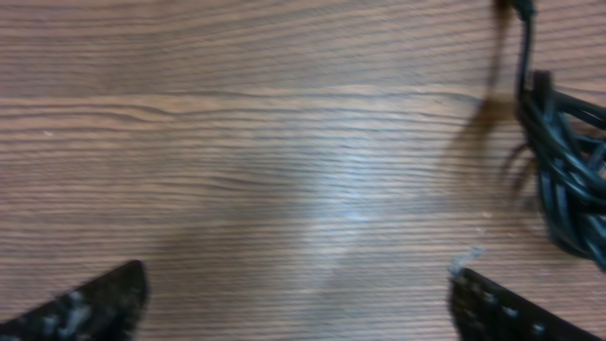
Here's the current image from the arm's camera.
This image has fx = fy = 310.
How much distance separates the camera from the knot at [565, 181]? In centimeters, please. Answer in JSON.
{"answer_cm": 13.8}

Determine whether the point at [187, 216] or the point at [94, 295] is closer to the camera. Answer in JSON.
{"answer": "point at [94, 295]"}

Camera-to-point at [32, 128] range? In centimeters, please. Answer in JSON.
{"answer_cm": 18.7}

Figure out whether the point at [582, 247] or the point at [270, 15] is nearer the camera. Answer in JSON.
{"answer": "point at [582, 247]"}

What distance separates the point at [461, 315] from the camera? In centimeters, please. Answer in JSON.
{"answer_cm": 8.9}

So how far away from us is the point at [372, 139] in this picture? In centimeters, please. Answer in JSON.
{"answer_cm": 19.4}

